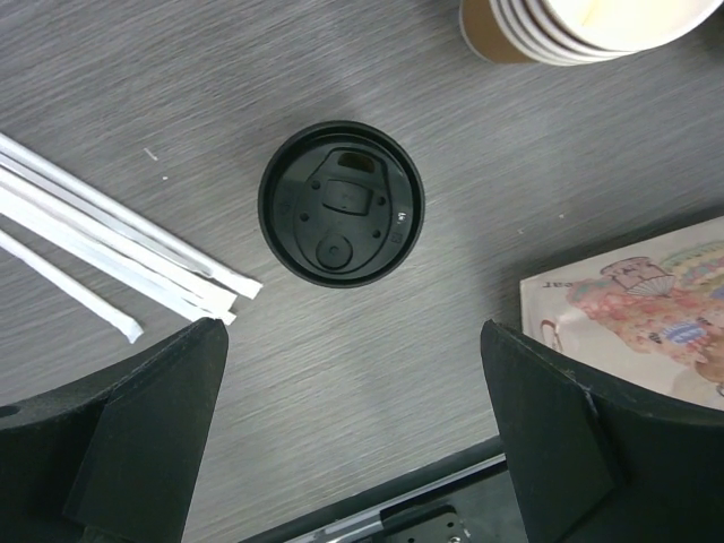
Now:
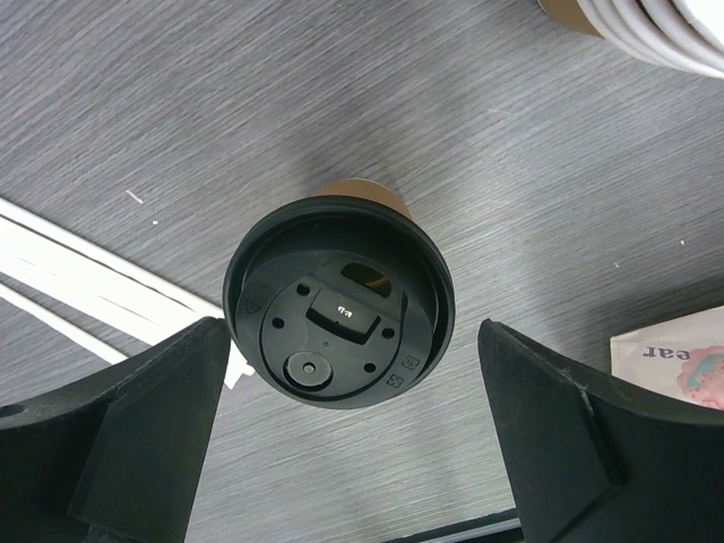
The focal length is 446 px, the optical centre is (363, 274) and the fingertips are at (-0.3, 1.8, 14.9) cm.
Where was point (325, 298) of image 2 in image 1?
[332, 187]
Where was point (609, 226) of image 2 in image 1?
[513, 201]
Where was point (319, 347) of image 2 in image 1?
[338, 228]
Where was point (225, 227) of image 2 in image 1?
[227, 186]
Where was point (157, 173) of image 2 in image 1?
[175, 136]
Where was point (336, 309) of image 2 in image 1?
[341, 194]
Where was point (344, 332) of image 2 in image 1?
[351, 211]
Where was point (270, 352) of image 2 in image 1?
[304, 243]
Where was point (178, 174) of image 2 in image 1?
[193, 138]
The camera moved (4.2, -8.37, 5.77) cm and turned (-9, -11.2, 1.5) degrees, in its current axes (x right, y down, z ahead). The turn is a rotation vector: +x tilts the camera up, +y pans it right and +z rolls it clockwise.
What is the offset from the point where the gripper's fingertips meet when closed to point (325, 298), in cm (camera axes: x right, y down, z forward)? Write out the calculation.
In image 1: (332, 187)
Lens distortion: small
With the camera's turn undone = (332, 187) rotated by (9, 11.2, -1.5) degrees = (417, 110)
Shift in y = 110 - 298 = -188 px
Pixels from centre = 110 - 274 = -164 px
Depth = (focal length * move down - pixels from centre * move ahead) / shift = (446 * (-8.37) - (-164) * 5.77) / (-188) = (-3733.02 - (-946.28)) / (-188) = -2786.74 / (-188) = 14.8 cm
Right of the camera = (x - centre x) * depth / focal length = (325 - 363) * 14.8 / 446 = -1.3 cm
Down from the camera = (y - centre y) * depth / focal length = (298 - 274) * 14.8 / 446 = 0.8 cm
From the fingertips = (right, down, depth) - fingertips = (-1.3, 0.8, 14.8) - (-0.3, 1.8, 14.9) = (-1.0, -1.0, -0.1) cm
Is that point where the fingertips would close? maybe
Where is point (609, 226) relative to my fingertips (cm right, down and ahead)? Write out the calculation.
In image 1: (513, 201)
Lens distortion: small
With the camera's turn undone = (513, 201) rotated by (9, 11.2, -1.5) degrees = (624, 110)
Shift in y = 110 - 226 = -116 px
Pixels from centre = 110 - 274 = -164 px
Depth = (focal length * move down - pixels from centre * move ahead) / shift = (446 * (-8.37) - (-164) * 5.77) / (-116) = (-3733.02 - (-946.28)) / (-116) = -2786.74 / (-116) = 24.0 cm
Right of the camera ≈ 13.4 cm
Down from the camera ≈ -2.6 cm
From the fingertips = (right, down, depth) - fingertips = (13.4, -2.6, 24.0) - (-0.3, 1.8, 14.9) = (13.7, -4.4, 9.1) cm
Is that point where the fingertips would close? no
